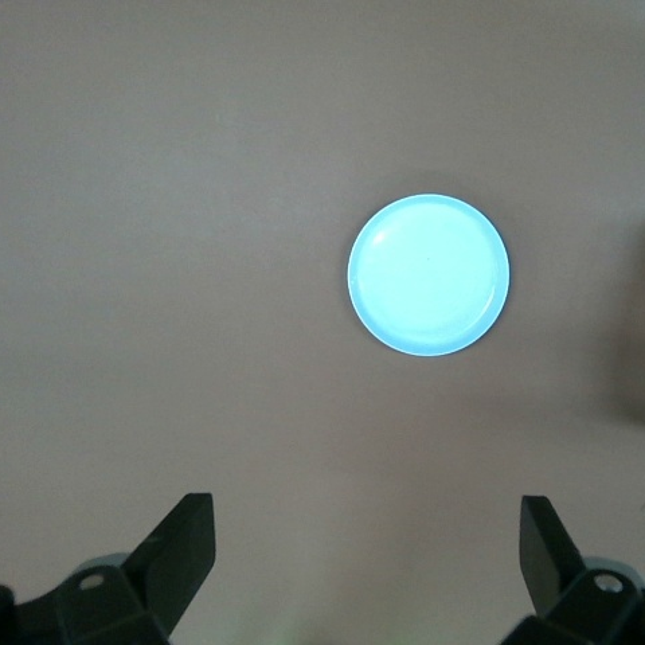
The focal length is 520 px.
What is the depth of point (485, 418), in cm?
63.8
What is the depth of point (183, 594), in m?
0.129
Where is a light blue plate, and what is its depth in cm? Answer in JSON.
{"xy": [429, 261], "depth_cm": 60.9}
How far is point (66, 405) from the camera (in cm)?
65.2
